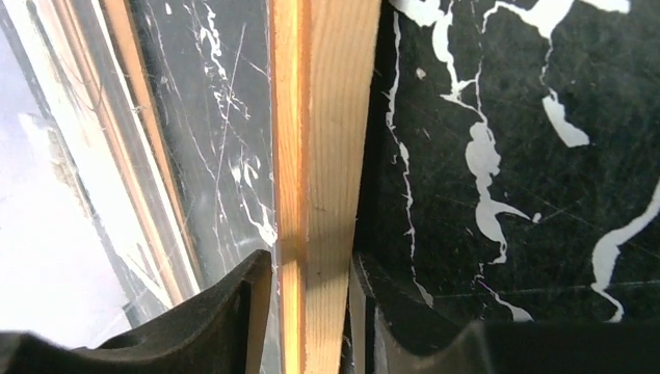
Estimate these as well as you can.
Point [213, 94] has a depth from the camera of 0.189 meters.
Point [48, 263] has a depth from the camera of 0.682 meters.
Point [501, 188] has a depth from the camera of 0.099 meters.
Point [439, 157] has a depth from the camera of 0.109 meters.
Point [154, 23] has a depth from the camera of 0.205 meters.
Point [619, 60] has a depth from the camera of 0.072 meters.
